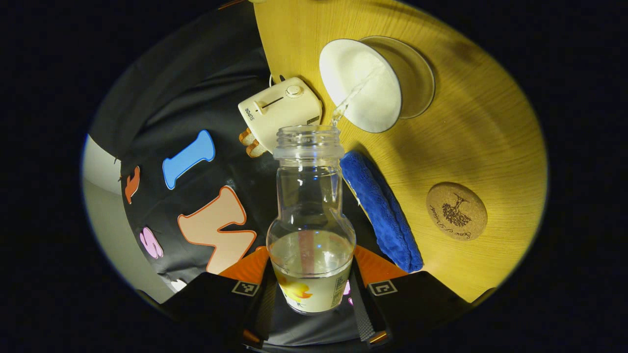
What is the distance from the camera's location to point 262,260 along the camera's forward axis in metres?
0.099

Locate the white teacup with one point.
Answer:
(365, 83)

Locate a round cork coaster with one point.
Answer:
[456,211]

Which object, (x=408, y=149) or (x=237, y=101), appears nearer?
(x=408, y=149)

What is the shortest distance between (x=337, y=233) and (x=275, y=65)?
1.756ft

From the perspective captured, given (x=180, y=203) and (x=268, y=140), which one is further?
(x=180, y=203)

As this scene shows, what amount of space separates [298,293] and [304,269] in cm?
3.0

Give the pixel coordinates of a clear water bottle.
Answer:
(310, 215)

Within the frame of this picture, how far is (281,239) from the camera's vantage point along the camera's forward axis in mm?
86

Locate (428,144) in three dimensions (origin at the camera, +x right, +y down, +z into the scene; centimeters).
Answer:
(11.6, -3.9, 12.5)

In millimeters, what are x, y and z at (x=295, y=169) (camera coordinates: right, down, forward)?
(-9, -6, 80)

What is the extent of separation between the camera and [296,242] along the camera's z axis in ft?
0.270

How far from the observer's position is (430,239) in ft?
0.622

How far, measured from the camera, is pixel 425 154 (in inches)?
5.38

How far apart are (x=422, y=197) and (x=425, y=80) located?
0.165 m

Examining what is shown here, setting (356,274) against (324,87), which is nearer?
(356,274)

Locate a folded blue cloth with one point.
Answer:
[380, 206]

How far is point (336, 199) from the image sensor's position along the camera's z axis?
0.088 metres

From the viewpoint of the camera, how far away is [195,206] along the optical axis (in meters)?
0.432

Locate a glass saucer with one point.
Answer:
[420,73]

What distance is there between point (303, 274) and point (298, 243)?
0.024m

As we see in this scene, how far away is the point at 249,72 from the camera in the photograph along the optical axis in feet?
1.540
